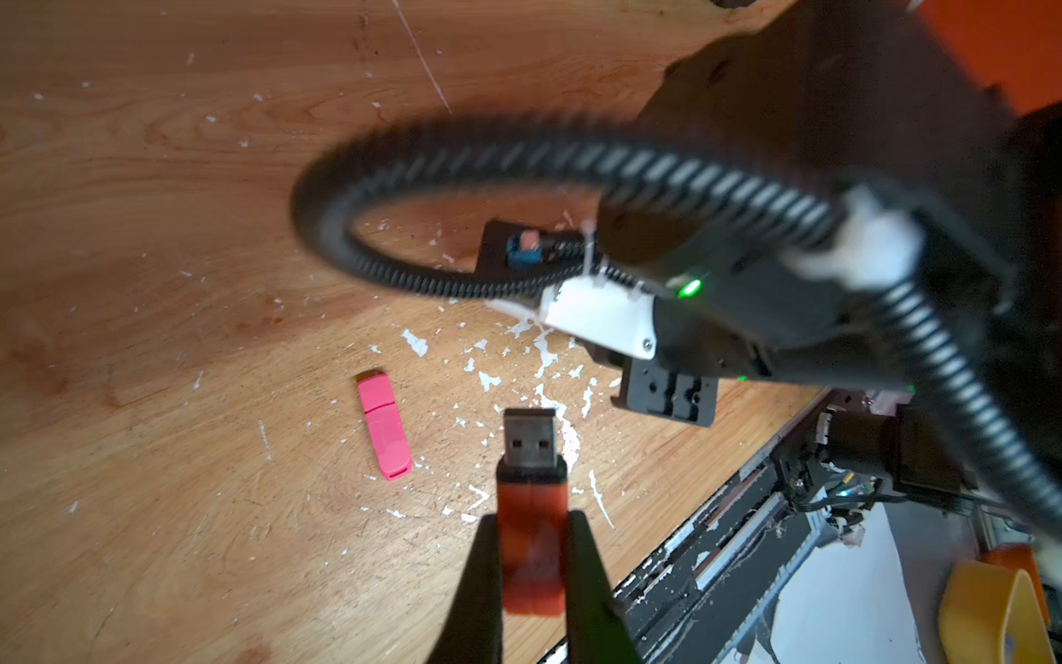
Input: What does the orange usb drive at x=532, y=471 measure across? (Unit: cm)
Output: approx. 1.6 cm
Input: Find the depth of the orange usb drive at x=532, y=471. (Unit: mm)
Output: approx. 85 mm
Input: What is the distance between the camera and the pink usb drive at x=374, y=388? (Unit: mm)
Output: approx. 226 mm
